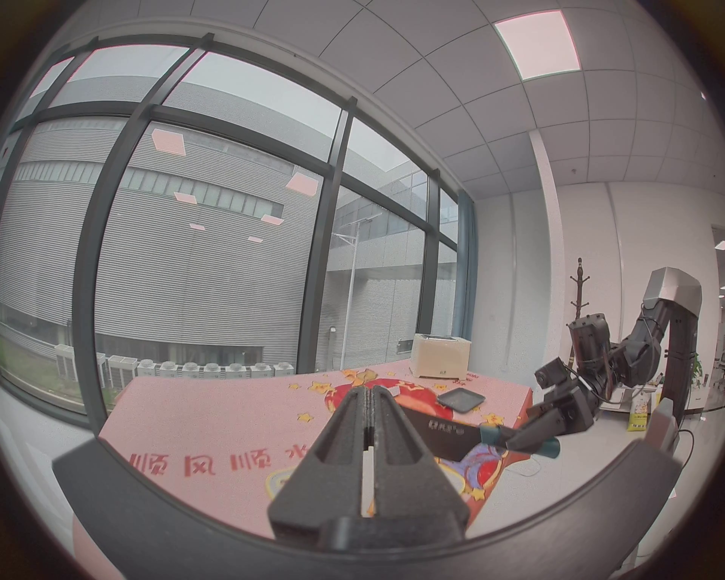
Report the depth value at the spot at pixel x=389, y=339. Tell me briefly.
1.92 metres from the camera.
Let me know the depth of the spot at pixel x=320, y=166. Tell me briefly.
Maybe 1.33 metres.
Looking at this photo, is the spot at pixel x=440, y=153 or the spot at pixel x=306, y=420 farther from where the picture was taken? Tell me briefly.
The spot at pixel x=440, y=153.
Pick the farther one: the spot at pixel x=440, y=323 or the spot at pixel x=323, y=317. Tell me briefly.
The spot at pixel x=440, y=323, it's more distant.
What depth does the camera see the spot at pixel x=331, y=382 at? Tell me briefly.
Its depth is about 0.59 metres.
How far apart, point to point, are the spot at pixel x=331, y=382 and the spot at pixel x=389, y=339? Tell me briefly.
I'd say 1.39 metres.
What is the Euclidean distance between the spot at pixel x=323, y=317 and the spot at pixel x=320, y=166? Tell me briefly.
1.15 metres
